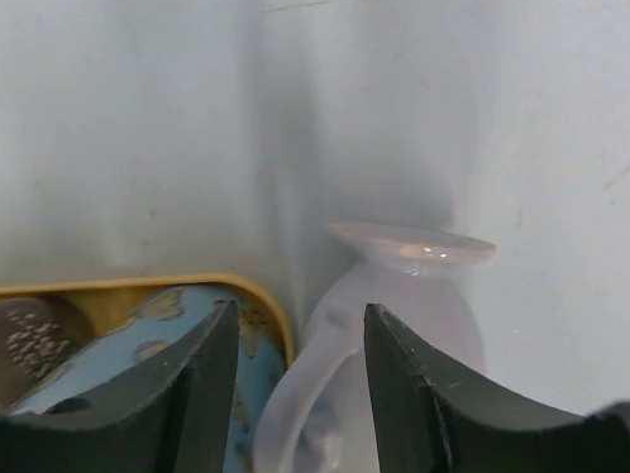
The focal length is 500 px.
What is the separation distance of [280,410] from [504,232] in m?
0.133

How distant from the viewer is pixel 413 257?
0.164 metres

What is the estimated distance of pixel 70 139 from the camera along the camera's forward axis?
228 mm

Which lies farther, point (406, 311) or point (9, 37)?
point (9, 37)

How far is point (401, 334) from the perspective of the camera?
0.374 ft

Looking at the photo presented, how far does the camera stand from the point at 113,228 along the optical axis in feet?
0.771

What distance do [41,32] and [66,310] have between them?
5.00 inches

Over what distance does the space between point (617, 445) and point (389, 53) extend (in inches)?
7.87

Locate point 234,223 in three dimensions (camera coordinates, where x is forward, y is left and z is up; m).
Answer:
(0.231, 0.038, 0.006)

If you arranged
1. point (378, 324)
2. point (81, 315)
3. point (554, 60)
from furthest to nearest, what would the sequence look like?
point (81, 315) → point (554, 60) → point (378, 324)

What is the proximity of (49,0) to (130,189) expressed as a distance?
0.287 ft

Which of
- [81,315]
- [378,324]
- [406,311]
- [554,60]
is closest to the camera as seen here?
[378,324]

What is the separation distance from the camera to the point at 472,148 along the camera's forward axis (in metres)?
0.217

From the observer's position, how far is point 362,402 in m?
0.163

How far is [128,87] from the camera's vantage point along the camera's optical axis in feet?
0.728

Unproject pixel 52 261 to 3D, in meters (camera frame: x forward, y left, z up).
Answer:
(0.241, 0.130, -0.012)

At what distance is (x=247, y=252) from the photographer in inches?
9.19

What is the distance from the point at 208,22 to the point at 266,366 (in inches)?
5.81

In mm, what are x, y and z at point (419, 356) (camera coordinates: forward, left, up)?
(99, -21, -24)

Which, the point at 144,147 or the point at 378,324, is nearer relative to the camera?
the point at 378,324

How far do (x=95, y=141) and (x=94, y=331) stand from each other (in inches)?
3.65

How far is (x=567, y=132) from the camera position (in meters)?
0.214

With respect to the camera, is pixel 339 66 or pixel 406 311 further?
pixel 339 66
